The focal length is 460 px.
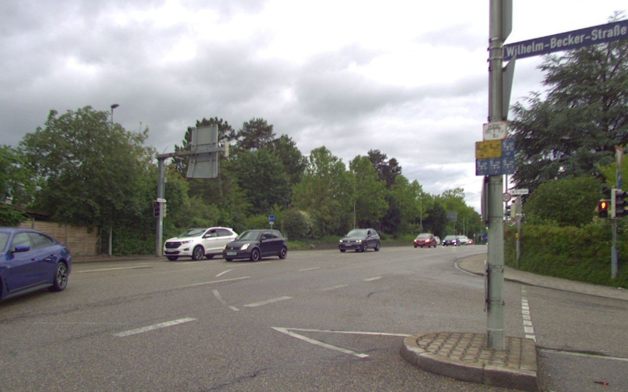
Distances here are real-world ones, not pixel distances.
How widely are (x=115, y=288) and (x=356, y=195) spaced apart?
43.0 meters

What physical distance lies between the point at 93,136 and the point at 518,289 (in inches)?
905

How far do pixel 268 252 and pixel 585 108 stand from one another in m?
21.7

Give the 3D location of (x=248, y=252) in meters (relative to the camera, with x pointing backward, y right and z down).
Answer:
(-20.86, -3.02, 2.53)

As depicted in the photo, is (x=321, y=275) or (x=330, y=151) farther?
(x=330, y=151)

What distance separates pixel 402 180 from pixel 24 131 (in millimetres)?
61622

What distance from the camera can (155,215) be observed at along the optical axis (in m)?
27.8

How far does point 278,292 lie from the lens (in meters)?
10.3

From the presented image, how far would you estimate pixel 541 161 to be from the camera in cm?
3016

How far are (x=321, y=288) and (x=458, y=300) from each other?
3208 millimetres

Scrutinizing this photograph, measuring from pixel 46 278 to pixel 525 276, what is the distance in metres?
14.3

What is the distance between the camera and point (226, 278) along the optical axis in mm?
12887

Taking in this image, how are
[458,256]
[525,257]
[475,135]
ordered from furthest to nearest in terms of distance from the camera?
[458,256] > [525,257] > [475,135]

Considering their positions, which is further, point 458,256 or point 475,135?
point 458,256

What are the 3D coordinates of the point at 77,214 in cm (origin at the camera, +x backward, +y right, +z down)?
(-2481, -1313, 102)

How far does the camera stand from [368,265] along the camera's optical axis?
18542 millimetres

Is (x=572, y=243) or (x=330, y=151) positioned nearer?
(x=572, y=243)

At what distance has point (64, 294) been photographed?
954cm

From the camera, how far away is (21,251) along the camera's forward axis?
9008mm

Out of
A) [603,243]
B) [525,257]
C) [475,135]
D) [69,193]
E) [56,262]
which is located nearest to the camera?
[475,135]

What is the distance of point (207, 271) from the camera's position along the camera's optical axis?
48.6 feet

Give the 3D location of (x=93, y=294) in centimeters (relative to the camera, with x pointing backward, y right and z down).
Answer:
(-955, -475, 205)

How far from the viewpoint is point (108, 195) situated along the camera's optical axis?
24899mm
